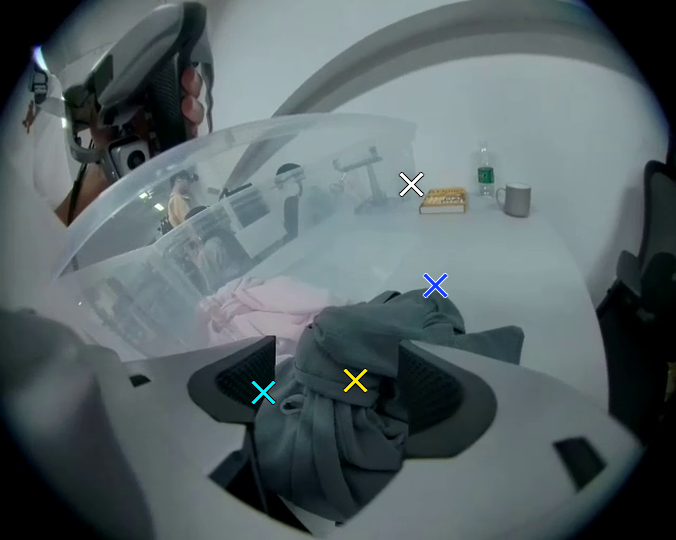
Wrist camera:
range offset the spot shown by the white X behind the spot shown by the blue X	0.433m
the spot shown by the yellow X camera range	0.126m
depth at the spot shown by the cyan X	0.057m
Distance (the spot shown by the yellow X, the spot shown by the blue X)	0.233m
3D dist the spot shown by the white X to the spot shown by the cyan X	0.901m
